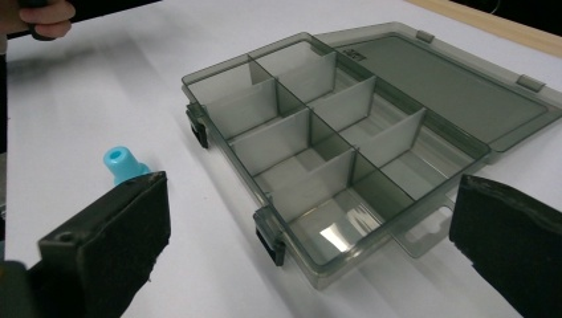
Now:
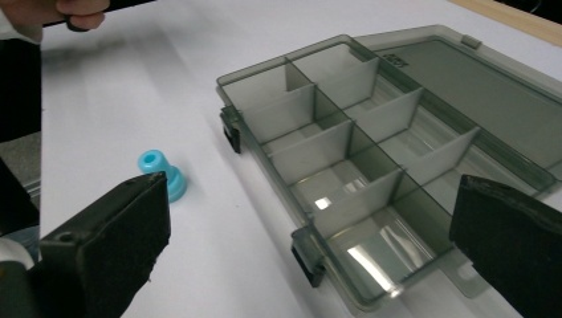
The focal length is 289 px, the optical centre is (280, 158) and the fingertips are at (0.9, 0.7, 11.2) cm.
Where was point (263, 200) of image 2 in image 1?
[230, 191]
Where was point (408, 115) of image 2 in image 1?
[366, 104]
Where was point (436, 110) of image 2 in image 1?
[391, 97]
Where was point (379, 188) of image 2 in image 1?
[336, 168]
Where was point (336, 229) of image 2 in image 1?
[299, 212]
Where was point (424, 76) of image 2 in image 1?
[380, 67]
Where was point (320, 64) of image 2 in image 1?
[282, 61]
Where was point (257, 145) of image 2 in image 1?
[222, 137]
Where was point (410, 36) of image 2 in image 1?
[368, 33]
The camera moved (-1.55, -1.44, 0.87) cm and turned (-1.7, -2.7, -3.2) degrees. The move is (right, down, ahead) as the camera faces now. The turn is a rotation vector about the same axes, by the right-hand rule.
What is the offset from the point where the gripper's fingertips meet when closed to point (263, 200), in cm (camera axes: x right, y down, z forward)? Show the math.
Same point in image 1: (230, 191)
Lens distortion: small
Without the rotation = (230, 191) rotated by (1.7, 2.7, 3.2) degrees = (243, 180)
Parallax in x = 243 − 263 = -20 px
Pixels from centre = 243 − 280 = -37 px
Depth = (focal length × move right − pixels from centre × move ahead) / parallax = (289 × (-1.55) − (-37) × 0.87) / (-20) = (-447.95 − (-32.19)) / (-20) = -415.76 / (-20) = 20.8 cm
Right of the camera = (x − centre x) × depth / focal length = (263 − 280) × 20.8 / 289 = -1.2 cm
Down from the camera = (y − centre y) × depth / focal length = (200 − 158) × 20.8 / 289 = 3.0 cm
Offset = (right, down, depth) − fingertips = (-1.2, 3.0, 20.8) − (0.9, 0.7, 11.2) = (-2.1, 2.3, 9.6) cm
Is that point where the fingertips would close? no
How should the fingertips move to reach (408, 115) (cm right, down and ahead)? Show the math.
Same point in image 1: (366, 104)
Lens distortion: small
Without the rotation = (366, 104) rotated by (1.7, 2.7, 3.2) degrees = (385, 100)
Parallax in x = 385 − 408 = -23 px
Pixels from centre = 385 − 280 = 105 px
Depth = (focal length × move right − pixels from centre × move ahead) / parallax = (289 × (-1.55) − 105 × 0.87) / (-23) = (-447.95 − 91.35) / (-23) = -539.3 / (-23) = 23.4 cm
Right of the camera = (x − centre x) × depth / focal length = (408 − 280) × 23.4 / 289 = 10.4 cm
Down from the camera = (y − centre y) × depth / focal length = (115 − 158) × 23.4 / 289 = -3.5 cm
Offset = (right, down, depth) − fingertips = (10.4, -3.5, 23.4) − (0.9, 0.7, 11.2) = (9.5, -4.2, 12.2) cm
Is that point where the fingertips would close? no
